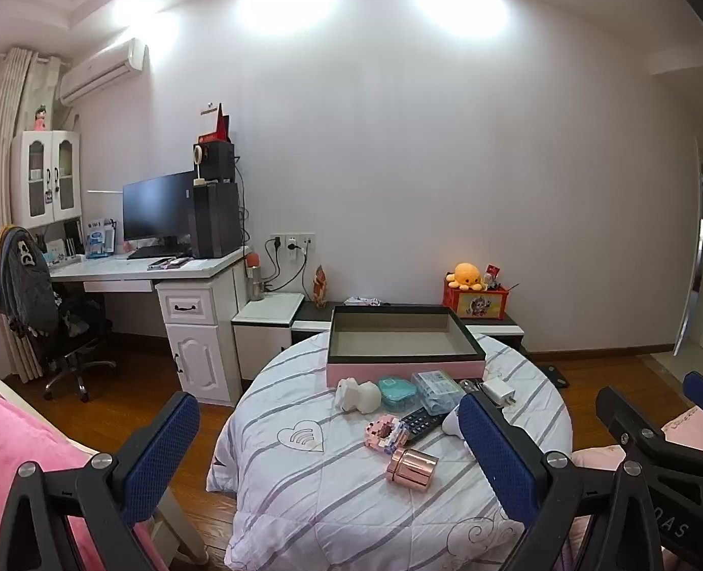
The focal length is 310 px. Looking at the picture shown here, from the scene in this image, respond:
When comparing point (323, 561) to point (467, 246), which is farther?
point (467, 246)

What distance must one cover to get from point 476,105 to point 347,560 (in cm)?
194.1

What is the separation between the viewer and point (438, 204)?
1643 mm

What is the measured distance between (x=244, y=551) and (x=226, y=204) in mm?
1481

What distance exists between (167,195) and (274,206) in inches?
25.06

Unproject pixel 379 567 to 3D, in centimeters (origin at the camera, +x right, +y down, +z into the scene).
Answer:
(4.1, 31.6, 24.5)

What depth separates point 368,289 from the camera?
1796 mm

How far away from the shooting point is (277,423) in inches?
16.42

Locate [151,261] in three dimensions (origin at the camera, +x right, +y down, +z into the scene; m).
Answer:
(-1.046, -0.139, 1.400)

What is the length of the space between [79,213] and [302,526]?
2614 millimetres

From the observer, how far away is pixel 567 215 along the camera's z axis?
1.60m

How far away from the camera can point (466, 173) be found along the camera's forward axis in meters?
1.58

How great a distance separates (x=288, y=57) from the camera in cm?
141.8

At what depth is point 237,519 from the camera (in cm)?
31.9

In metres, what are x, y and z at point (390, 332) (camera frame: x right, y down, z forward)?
(0.091, 0.109, 0.717)

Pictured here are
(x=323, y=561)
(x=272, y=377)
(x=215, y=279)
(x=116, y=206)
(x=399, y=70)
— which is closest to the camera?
(x=323, y=561)

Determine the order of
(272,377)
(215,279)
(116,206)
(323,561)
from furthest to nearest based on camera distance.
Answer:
(116,206)
(215,279)
(272,377)
(323,561)

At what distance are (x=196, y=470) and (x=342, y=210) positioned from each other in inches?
57.72

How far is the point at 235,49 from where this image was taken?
139.6cm

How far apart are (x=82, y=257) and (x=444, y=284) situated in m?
2.51

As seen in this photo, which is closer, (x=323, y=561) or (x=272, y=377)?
(x=323, y=561)

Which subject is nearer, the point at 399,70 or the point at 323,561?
the point at 323,561

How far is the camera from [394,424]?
1.243ft
